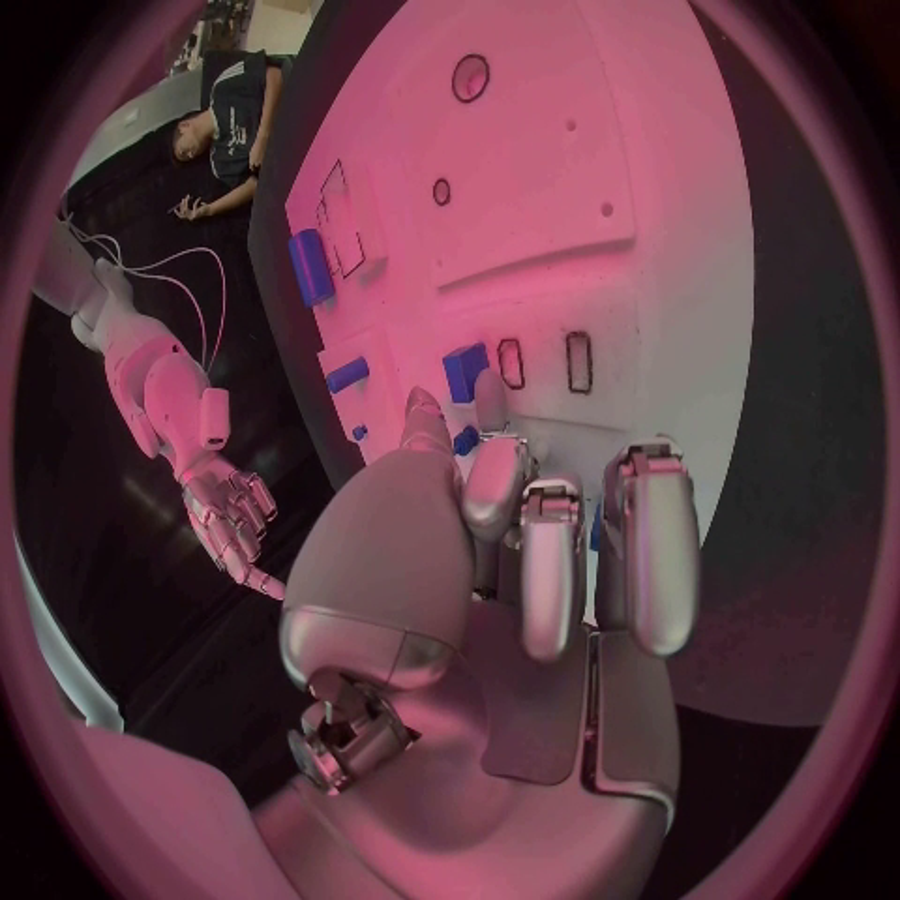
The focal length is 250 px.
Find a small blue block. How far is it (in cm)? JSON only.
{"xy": [460, 366], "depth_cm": 12.8}
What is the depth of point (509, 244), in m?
0.10
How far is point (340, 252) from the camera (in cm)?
16.6
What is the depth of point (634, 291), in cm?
8.2
